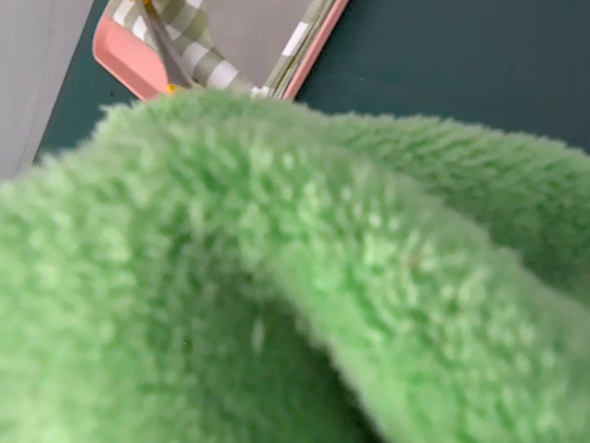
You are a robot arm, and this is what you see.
From the camera, how far is the spot at pixel (79, 62)?
Answer:
0.652 m
Judging from the image, how far is the spot at pixel (331, 272) from the spot at pixel (353, 11)?
Answer:
0.380 m
Distance of the spot at pixel (334, 87) relative to the spot at pixel (387, 135)?
Answer:
0.326 m
I'd like to know how much farther the spot at pixel (353, 11) is than the spot at pixel (331, 272) from where the camera is.
Answer:
0.351 m
i need the depth for the spot at pixel (324, 13)
Answer:
0.398 m
distance from the spot at pixel (79, 62) to the spot at pixel (324, 13)?
Answer:
0.367 m
Quick one: depth of the spot at pixel (367, 349)?
Answer:
0.055 m
Which has the larger distance to the camera, the spot at pixel (387, 135) or the spot at pixel (334, 87)?
Answer:
The spot at pixel (334, 87)
